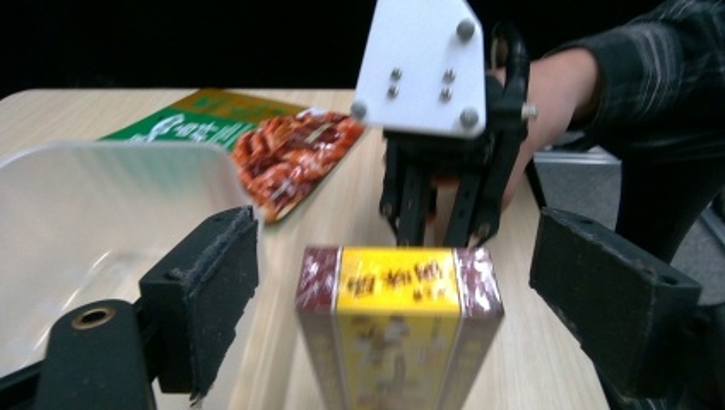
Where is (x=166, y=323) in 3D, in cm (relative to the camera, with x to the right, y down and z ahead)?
(-3.3, 2.0, 6.2)

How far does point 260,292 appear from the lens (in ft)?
0.81

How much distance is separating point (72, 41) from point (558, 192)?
1224 mm

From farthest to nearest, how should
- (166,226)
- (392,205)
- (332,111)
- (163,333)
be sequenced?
(332,111) > (166,226) > (392,205) > (163,333)

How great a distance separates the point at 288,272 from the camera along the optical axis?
0.843 ft

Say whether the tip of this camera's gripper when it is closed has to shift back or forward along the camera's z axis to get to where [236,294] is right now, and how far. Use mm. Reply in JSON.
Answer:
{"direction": "back", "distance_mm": 33}

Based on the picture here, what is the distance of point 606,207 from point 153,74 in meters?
1.19

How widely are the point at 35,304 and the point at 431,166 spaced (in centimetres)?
25.4

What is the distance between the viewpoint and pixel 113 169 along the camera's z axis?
22.9 centimetres

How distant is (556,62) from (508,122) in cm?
9.5

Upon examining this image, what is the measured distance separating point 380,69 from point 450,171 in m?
0.07

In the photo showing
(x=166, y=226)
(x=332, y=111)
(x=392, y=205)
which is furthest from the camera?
(x=332, y=111)

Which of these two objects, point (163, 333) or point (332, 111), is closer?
point (163, 333)

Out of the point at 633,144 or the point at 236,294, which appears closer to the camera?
the point at 236,294

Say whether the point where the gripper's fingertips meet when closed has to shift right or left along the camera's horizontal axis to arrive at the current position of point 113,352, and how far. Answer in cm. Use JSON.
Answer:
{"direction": "left", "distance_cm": 4.4}

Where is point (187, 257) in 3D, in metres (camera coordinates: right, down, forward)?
(-0.032, 0.009, 0.068)

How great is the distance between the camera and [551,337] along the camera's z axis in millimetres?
217

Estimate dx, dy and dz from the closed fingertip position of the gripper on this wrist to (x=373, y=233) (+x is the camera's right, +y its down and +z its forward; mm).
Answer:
(-1, 13, 166)

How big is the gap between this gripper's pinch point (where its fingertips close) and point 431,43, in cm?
7.7

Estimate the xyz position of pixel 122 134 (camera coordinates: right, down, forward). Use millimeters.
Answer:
(-245, -73, 376)

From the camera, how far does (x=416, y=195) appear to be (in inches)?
7.79

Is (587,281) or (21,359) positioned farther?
(21,359)

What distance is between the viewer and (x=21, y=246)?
8.57 inches

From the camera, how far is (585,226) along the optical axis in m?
0.08

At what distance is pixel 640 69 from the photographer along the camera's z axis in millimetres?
233

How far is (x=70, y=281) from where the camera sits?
9.80 inches
